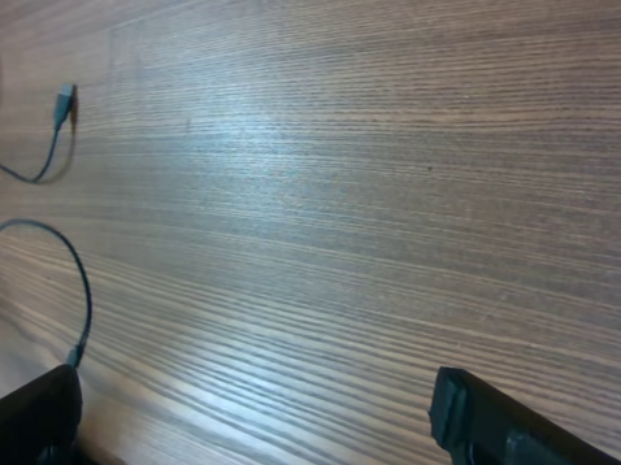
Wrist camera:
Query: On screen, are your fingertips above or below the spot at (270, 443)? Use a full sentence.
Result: In the shot, the fingertips are above the spot at (270, 443).
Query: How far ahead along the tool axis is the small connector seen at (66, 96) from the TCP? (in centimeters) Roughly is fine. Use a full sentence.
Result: The remaining forward travel before the fingers are even with the small connector seen at (66, 96) is 38 centimeters.
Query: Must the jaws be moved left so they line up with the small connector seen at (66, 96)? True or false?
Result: true
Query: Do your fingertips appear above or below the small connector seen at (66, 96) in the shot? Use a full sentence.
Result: In the shot, the fingertips are below the small connector seen at (66, 96).
